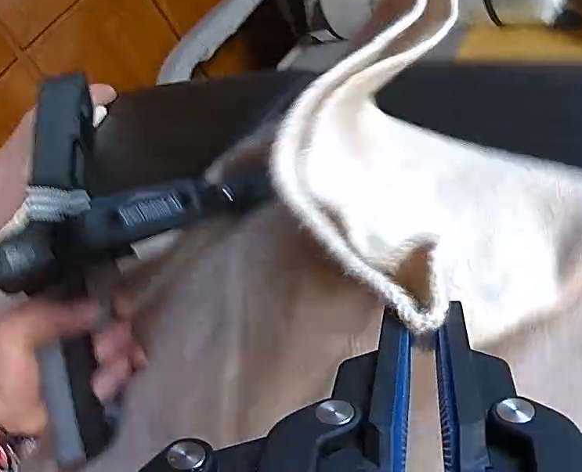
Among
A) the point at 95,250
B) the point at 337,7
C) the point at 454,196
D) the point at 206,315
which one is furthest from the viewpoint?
the point at 337,7

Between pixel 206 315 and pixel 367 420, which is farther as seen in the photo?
pixel 206 315

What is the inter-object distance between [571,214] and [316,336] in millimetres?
123

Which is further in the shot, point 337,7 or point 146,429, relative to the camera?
point 337,7

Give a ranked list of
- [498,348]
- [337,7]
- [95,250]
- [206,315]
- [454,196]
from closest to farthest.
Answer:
[498,348] → [454,196] → [95,250] → [206,315] → [337,7]

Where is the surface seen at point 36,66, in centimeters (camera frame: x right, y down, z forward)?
(-65.9, -38.7, 103.0)

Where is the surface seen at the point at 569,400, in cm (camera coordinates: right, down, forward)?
(9.2, 6.0, 14.0)

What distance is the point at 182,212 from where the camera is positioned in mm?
245

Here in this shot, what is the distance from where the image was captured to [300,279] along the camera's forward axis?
243 millimetres

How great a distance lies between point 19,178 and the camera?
0.610 meters

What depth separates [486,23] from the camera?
63.0 centimetres

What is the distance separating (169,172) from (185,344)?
229 mm

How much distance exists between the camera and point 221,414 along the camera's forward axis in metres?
0.222

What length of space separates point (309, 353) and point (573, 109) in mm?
198

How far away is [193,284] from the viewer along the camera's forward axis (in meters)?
0.289

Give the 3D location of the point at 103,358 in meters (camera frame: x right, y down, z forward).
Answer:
(-0.109, 0.069, 0.254)

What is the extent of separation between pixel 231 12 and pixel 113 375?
0.726 m

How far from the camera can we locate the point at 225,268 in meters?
0.280

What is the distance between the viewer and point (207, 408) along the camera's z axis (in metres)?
0.229

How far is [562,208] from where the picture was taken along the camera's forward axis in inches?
6.74

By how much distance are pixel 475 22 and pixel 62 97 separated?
615 millimetres

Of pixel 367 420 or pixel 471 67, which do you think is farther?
pixel 471 67

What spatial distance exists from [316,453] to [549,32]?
2.235 feet
